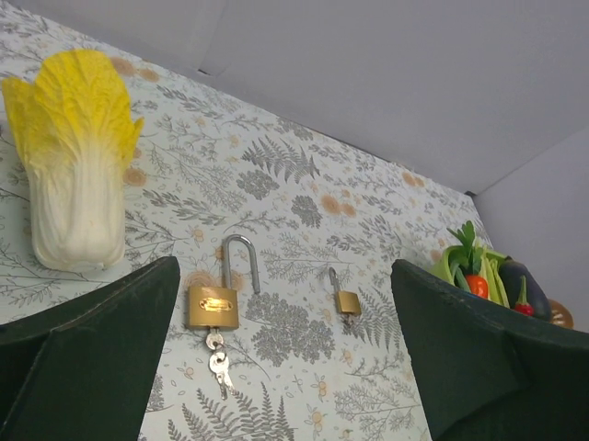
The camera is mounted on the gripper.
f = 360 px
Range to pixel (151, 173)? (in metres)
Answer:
0.459 metres
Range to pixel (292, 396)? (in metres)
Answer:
0.404 metres
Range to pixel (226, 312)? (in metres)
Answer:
0.399 metres
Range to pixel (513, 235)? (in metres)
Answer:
0.876 metres
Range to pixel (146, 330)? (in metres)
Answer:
0.118 metres
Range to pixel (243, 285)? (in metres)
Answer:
0.445 metres
